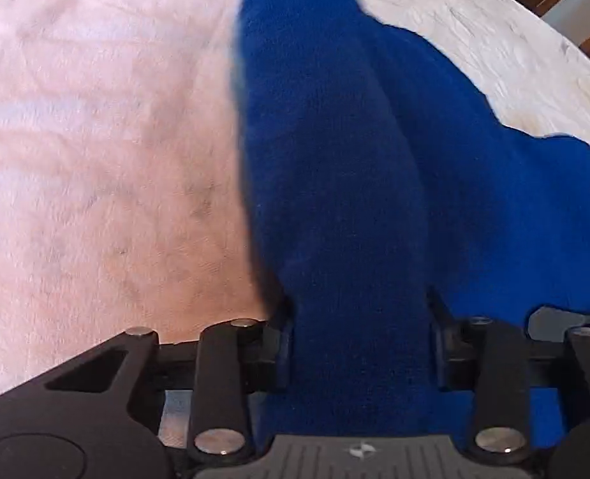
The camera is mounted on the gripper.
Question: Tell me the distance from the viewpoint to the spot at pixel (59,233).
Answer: 14.4 cm or so.

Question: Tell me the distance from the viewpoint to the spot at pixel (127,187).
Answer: 16.3 cm or so.

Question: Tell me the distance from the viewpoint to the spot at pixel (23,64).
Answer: 15.7 cm or so.

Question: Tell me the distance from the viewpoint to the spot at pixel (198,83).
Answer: 19.9 cm or so.

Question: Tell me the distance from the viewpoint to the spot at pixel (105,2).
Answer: 18.8 cm or so.

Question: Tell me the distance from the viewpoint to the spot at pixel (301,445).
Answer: 6.3 cm or so.

